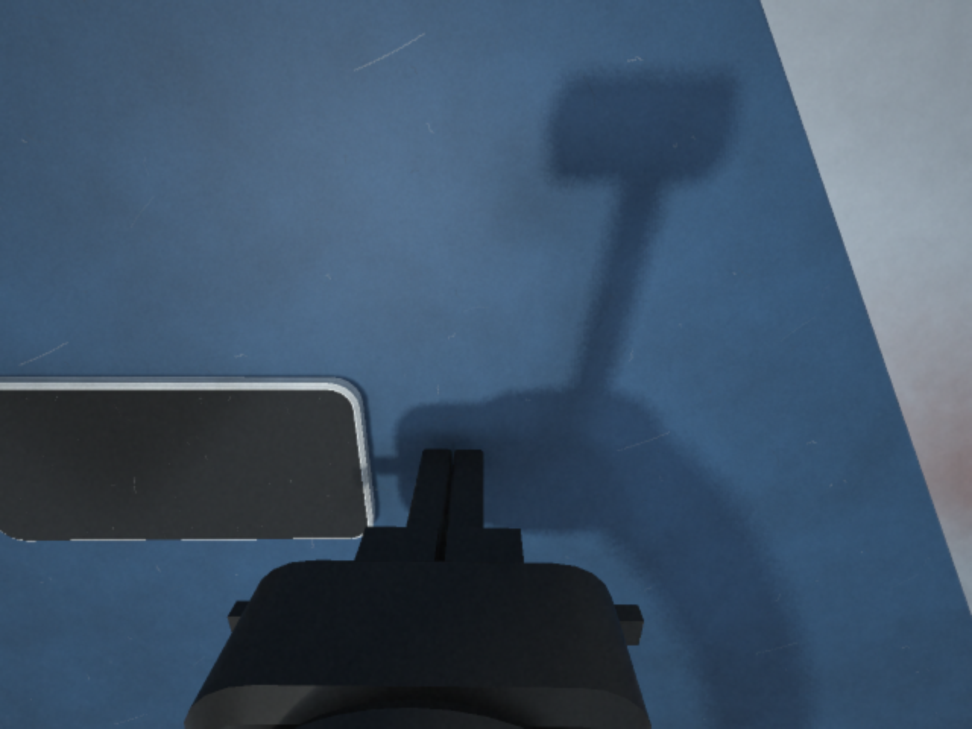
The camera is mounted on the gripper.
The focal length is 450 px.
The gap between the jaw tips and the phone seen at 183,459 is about 107mm.
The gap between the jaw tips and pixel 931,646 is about 290mm.
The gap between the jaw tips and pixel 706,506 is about 117mm.
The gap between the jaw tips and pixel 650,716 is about 218mm.
